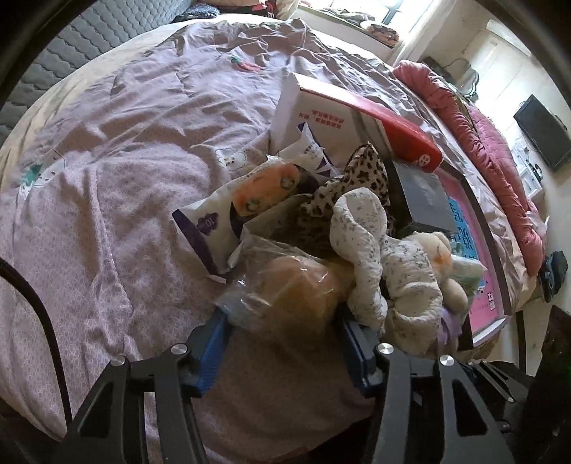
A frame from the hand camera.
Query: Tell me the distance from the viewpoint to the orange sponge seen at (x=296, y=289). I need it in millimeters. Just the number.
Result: 97
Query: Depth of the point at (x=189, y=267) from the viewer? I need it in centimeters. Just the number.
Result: 12.7
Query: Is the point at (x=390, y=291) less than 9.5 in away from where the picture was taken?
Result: Yes.
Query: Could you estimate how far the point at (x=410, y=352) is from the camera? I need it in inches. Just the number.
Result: 4.0
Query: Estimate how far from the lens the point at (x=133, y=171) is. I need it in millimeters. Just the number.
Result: 138
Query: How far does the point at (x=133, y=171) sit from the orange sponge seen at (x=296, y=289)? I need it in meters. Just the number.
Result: 0.155
